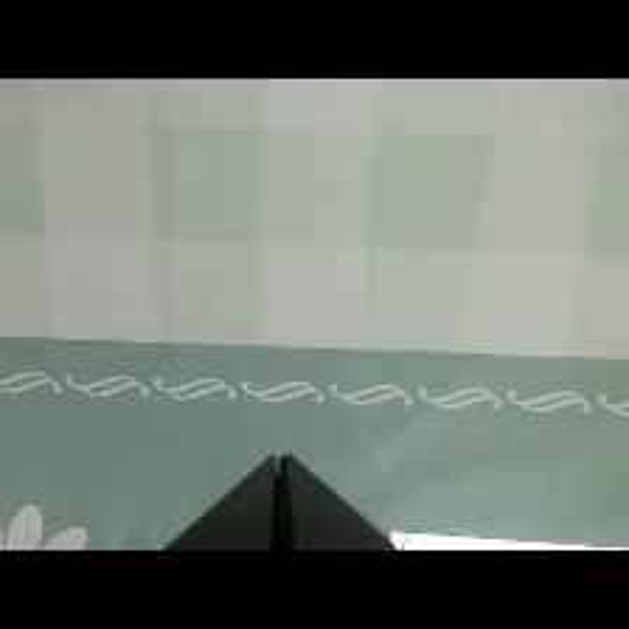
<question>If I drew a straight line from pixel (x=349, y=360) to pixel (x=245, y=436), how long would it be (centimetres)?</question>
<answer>5.6 cm</answer>
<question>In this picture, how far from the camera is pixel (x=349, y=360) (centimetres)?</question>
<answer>26.9 cm</answer>
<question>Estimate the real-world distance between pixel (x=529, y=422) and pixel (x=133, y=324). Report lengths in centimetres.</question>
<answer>17.3 cm</answer>
